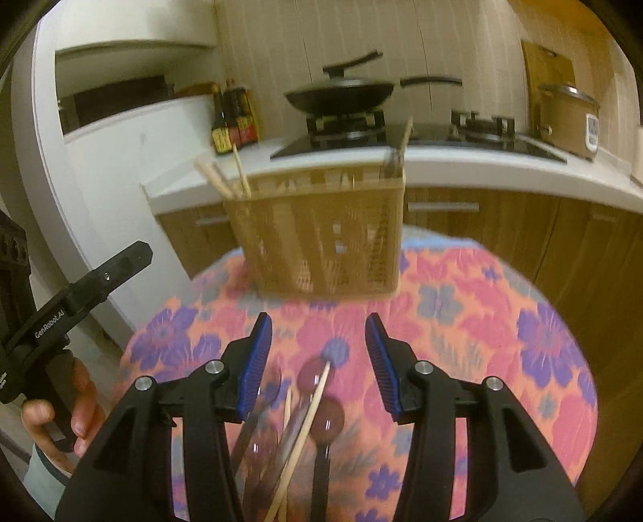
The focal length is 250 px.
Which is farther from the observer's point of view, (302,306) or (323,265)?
(302,306)

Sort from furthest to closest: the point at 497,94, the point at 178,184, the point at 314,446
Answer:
the point at 497,94 → the point at 178,184 → the point at 314,446

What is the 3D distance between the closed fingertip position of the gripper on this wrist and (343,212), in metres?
0.124

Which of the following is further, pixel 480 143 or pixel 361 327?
pixel 480 143

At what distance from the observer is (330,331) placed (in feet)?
0.866

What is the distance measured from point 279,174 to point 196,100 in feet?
2.333

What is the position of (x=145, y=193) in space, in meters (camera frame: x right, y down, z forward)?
(-0.461, -0.179, 0.516)

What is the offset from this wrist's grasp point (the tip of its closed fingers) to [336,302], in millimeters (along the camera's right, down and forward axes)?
(18, 14, 165)

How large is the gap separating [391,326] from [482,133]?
604 millimetres

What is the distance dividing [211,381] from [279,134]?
3.434 ft

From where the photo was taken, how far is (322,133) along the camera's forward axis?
63.8 cm

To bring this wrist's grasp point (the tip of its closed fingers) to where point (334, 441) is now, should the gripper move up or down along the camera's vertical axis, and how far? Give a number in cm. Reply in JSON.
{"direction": "down", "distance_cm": 11.6}

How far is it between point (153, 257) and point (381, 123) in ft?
2.439

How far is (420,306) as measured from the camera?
26.7cm

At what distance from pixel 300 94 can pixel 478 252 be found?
533 mm

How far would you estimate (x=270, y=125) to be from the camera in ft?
2.992

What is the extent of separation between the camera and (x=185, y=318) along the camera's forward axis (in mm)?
309

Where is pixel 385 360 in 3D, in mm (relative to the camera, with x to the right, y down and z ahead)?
(24, 36, 83)

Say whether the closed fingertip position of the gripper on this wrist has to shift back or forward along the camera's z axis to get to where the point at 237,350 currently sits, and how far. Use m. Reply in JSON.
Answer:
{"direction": "back", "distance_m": 0.040}

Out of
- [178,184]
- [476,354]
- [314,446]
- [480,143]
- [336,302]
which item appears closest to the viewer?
[314,446]

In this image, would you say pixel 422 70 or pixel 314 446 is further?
pixel 422 70

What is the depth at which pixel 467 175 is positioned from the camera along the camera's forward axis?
1.170 feet

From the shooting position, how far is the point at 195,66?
740 millimetres

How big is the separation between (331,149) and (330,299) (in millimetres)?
341

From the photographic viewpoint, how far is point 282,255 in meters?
0.270

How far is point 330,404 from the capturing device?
19.7cm

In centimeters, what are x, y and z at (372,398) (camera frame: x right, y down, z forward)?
(4.7, 12.5, 19.5)
